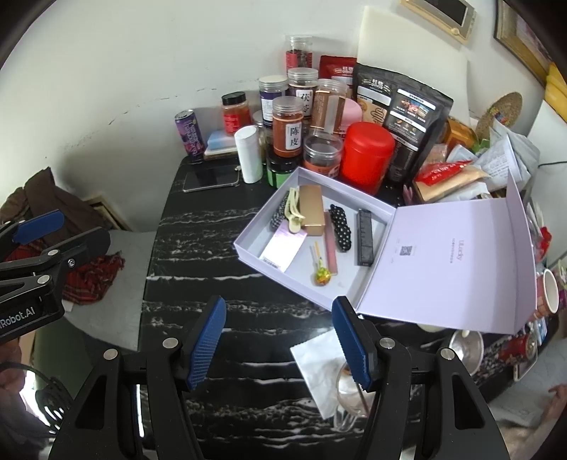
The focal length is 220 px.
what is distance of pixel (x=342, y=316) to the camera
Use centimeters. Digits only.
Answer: 9.4
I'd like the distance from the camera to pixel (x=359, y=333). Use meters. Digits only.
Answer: 0.079
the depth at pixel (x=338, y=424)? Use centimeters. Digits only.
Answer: 24.1
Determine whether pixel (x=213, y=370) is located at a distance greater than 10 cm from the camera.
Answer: Yep
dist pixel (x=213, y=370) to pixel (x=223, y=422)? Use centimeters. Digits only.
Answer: 9.5
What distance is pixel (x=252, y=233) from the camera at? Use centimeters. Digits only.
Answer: 39.4
